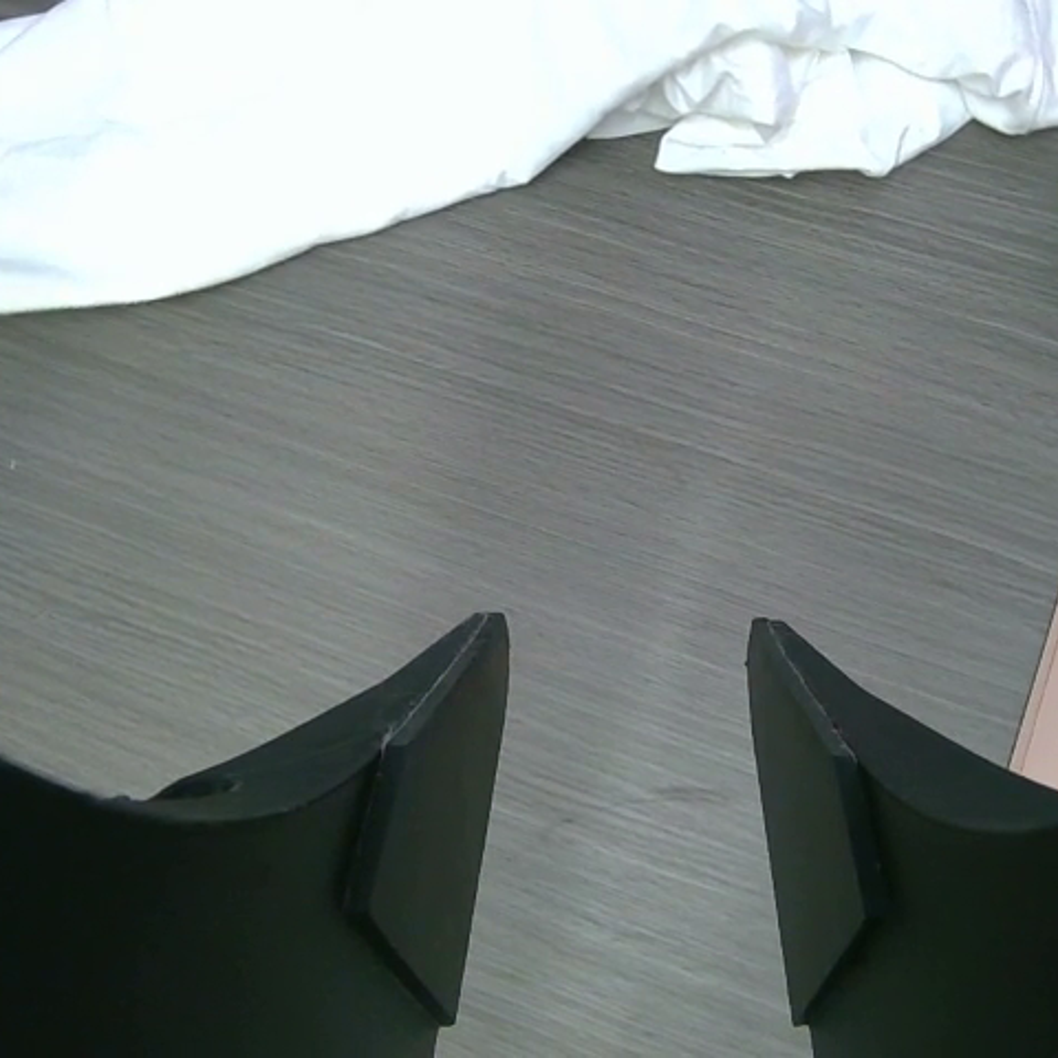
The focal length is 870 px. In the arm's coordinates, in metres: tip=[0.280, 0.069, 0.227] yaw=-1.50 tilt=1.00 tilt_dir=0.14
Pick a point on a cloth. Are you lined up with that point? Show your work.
Cloth: pixel (135, 148)
Going straight down, the gripper lands at: (683, 634)
Gap right in the image ≈ -0.246 m
Gap up in the image ≈ 0.215 m
Image right, in the arm's axes = (cos(yaw), sin(yaw)) = (cos(-1.50), sin(-1.50)) = (0.071, -0.997)
Image up, in the arm's axes = (-sin(yaw), cos(yaw)) = (0.997, 0.071)
Move = gap right × image right + gap up × image up = -0.246 × (0.071, -0.997) + 0.215 × (0.997, 0.071) = (0.197, 0.261) m
New position = tip + move = (0.280, 0.069) + (0.197, 0.261) = (0.477, 0.330) m
Distance to move = √(0.197² + 0.261²) = 0.327 m
Lined up (within 0.02 m)? 0.327 ≥ 0.02, so no
